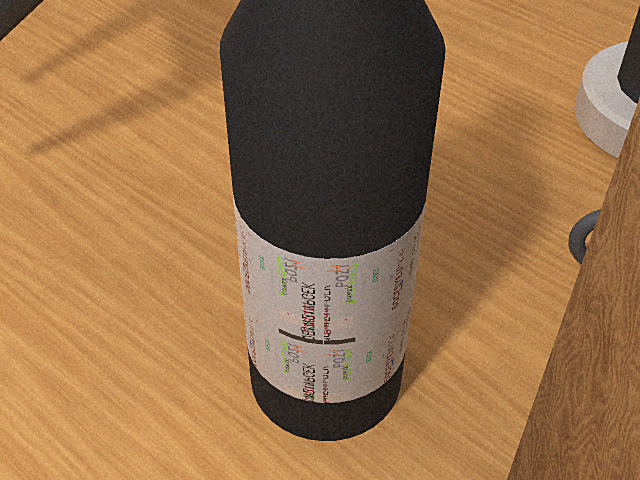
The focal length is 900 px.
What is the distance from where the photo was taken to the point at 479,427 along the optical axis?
1.642ft

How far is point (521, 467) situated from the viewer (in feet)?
1.321

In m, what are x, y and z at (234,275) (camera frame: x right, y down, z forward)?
(-0.055, 0.023, 0.572)

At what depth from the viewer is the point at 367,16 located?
31.0 centimetres

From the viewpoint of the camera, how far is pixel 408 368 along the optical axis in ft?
1.726

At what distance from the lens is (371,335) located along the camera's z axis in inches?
16.86

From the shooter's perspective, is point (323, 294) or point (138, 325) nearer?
point (323, 294)

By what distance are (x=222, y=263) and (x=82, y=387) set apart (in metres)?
0.119

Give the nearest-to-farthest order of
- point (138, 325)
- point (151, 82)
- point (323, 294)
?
point (323, 294)
point (138, 325)
point (151, 82)

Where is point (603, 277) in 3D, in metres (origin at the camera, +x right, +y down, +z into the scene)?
(0.090, 0.012, 0.286)

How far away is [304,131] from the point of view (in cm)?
32.7

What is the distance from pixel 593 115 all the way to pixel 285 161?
371mm

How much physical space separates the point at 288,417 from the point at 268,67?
0.228 m

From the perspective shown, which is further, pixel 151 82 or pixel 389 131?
pixel 151 82

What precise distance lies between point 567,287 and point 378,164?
26.8 cm

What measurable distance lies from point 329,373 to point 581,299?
0.163m

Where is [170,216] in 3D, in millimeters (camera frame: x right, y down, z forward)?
(-101, -16, 606)

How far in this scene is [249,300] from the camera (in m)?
0.436

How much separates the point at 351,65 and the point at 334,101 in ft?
0.046

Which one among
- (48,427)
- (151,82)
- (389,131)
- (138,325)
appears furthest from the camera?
(151,82)

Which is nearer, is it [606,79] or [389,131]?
[389,131]

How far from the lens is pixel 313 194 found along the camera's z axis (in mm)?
350

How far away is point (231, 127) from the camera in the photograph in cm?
35.8
